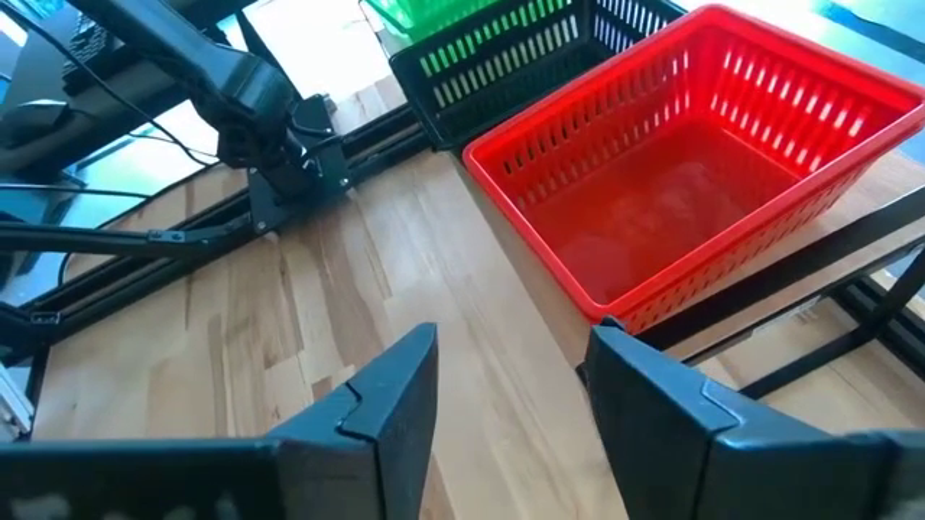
<question>which direction does the black basket located at (486, 67) need to be dragged to reach the red basket located at (656, 172), right or left? Answer in JSON.</question>
<answer>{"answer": "right"}</answer>
<question>The gripper should line up with the black basket located at (486, 67). Does that mean moving down or up in the image? Answer in JSON.</question>
<answer>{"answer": "up"}</answer>
<question>To reach the red basket located at (656, 172), which vertical direction in the picture must the black basket located at (486, 67) travel? Answer in JSON.</question>
<answer>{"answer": "down"}</answer>
<question>Will the fingertips stop short of the red basket located at (656, 172) if the gripper is pushed forward 10 inches? Answer in JSON.</question>
<answer>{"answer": false}</answer>
